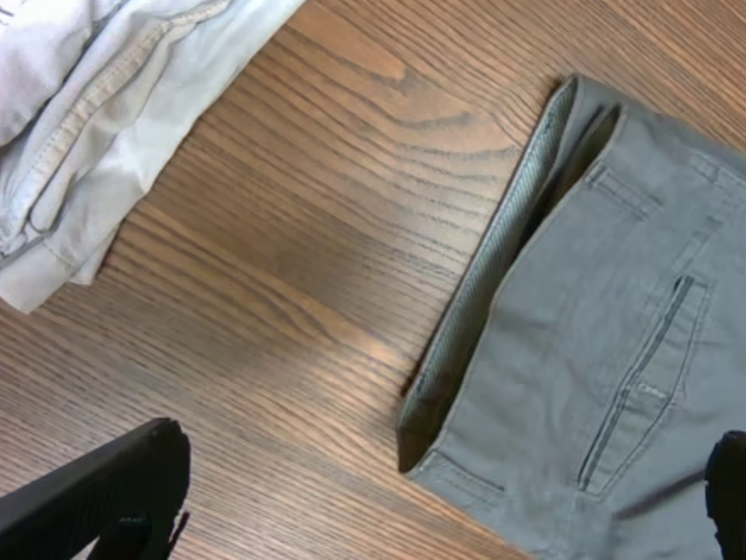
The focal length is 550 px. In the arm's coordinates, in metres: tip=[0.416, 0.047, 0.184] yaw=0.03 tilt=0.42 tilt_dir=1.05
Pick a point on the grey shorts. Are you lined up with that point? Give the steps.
Grey shorts: at (684, 307)
Going straight down, the gripper lands at: (363, 285)
Error right in the image ≈ 0.186 m
Error up in the image ≈ -0.017 m
Image right, in the arm's axes = (cos(yaw), sin(yaw)) = (cos(0.03), sin(0.03)) = (1.000, 0.030)
Image up, in the arm's axes = (-sin(yaw), cos(yaw)) = (-0.030, 1.000)
Move = error right * image right + error up * image up = 0.186 * (1.000, 0.030) + (-0.017) * (-0.030, 1.000) = (0.187, -0.011) m
Target = tip + move = (0.416, 0.047) + (0.187, -0.011) = (0.603, 0.036) m
Distance to move = sqrt(0.187^2 + (-0.011)^2) = 0.187 m
Lined up (within 0.02 m)? 0.187 >= 0.02, so no
